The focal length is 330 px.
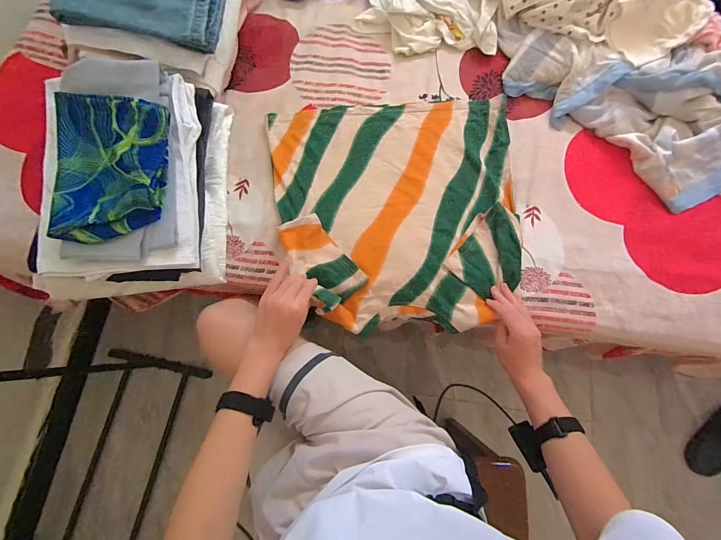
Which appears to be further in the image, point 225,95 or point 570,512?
point 225,95

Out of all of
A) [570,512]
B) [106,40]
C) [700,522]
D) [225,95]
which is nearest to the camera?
[570,512]

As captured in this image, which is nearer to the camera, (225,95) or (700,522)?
(225,95)

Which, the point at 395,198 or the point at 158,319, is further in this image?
the point at 158,319

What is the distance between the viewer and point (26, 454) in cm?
96.6

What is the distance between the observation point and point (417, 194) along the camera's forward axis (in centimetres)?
64.1

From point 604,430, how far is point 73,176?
1.47 metres

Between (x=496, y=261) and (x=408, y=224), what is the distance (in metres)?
0.18

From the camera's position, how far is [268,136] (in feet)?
2.21

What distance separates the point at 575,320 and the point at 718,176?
413 mm

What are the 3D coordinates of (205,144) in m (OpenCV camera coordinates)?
(-0.288, -0.233, 0.607)

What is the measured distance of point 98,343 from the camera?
1.16 metres

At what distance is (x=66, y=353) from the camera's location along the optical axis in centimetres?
106.1

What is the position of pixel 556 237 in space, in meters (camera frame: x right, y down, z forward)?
(0.380, -0.062, 0.633)

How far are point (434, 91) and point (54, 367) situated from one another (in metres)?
1.37

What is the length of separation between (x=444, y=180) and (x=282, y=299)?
15.47 inches

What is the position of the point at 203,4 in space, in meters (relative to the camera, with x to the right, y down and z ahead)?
(-0.273, -0.462, 0.567)

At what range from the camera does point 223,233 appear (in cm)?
62.6

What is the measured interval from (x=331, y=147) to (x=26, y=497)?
140.2cm

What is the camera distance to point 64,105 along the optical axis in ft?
1.66

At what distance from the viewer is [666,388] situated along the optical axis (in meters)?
1.03

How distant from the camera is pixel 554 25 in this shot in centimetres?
70.6

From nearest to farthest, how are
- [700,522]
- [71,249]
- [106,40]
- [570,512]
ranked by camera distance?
[570,512] → [71,249] → [106,40] → [700,522]
